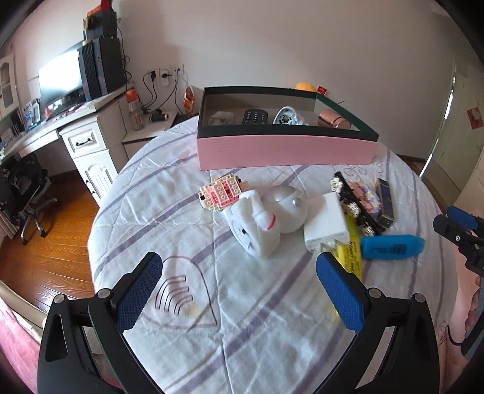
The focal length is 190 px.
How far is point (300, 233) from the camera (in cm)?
16.5
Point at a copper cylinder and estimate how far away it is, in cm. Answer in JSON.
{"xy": [333, 120], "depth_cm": 28.7}
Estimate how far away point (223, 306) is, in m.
0.118
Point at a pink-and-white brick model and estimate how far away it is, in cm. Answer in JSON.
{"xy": [222, 192], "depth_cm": 16.1}
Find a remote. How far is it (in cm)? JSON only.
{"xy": [256, 117], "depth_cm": 30.9}
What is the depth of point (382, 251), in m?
0.135
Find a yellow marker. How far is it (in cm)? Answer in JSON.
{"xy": [354, 252], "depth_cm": 13.7}
